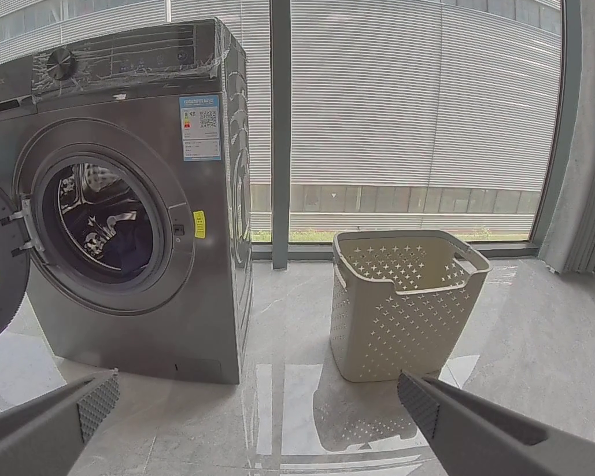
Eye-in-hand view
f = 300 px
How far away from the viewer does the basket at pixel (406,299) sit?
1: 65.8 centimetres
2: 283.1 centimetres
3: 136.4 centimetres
1
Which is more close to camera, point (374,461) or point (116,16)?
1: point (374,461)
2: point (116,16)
1
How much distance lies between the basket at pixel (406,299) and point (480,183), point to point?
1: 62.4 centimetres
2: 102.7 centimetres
2
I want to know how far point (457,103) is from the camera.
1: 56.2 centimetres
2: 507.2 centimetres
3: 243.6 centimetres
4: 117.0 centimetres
4
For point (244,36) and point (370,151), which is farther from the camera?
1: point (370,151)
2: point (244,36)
1
